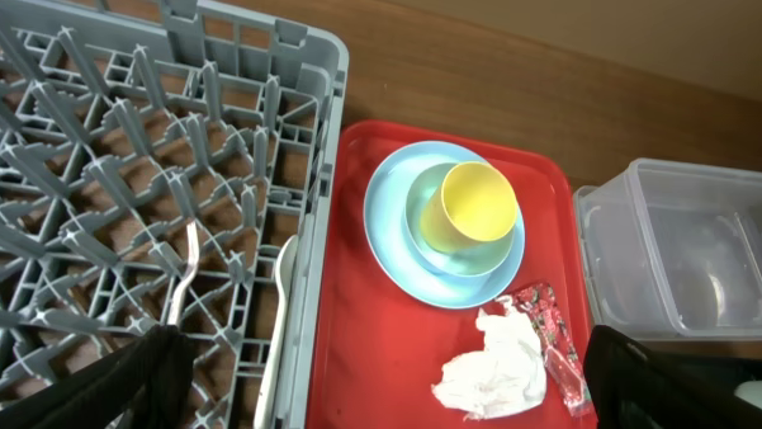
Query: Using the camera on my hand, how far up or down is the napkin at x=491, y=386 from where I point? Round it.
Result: Down: 24 cm
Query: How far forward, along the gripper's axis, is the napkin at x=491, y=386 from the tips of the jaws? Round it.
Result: Around 19 cm
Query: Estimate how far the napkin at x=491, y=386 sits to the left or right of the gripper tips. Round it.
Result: Right: 9 cm
